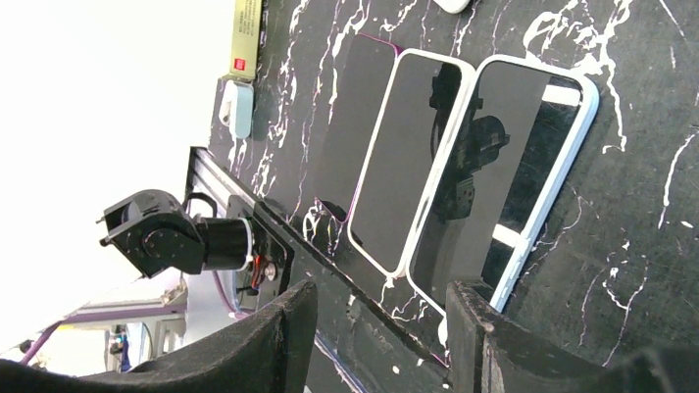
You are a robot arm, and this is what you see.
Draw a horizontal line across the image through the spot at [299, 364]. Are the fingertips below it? no
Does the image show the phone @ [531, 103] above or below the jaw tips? above
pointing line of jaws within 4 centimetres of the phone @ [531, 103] no
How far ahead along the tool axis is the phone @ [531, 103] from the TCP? 0.111 metres
